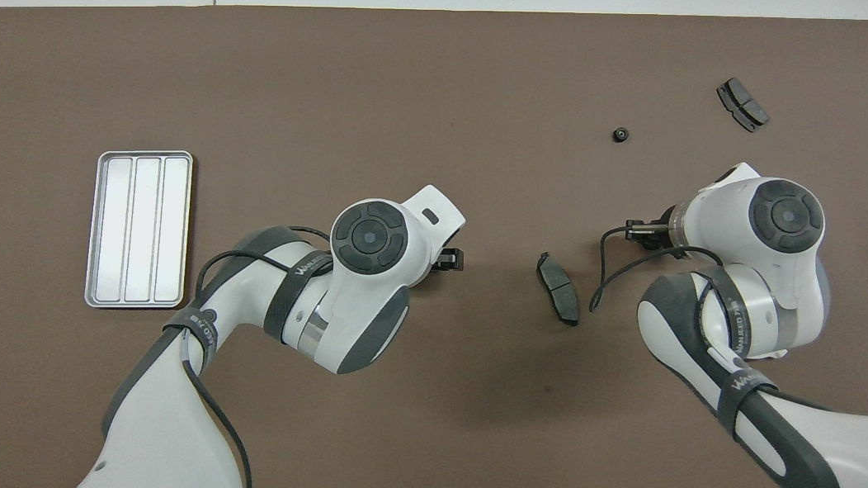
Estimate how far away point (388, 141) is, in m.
0.90
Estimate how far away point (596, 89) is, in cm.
92.1
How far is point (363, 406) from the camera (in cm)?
84.7
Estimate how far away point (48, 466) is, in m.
0.82
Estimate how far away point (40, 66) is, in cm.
92.0
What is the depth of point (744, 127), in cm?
89.8
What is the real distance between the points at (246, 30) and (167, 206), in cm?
31.3
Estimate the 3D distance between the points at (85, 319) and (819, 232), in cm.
95.9
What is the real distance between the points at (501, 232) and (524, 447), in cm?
32.4
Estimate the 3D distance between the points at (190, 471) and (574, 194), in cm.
66.4
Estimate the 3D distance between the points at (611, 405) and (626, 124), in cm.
43.7
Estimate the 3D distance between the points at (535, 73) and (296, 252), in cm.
53.0
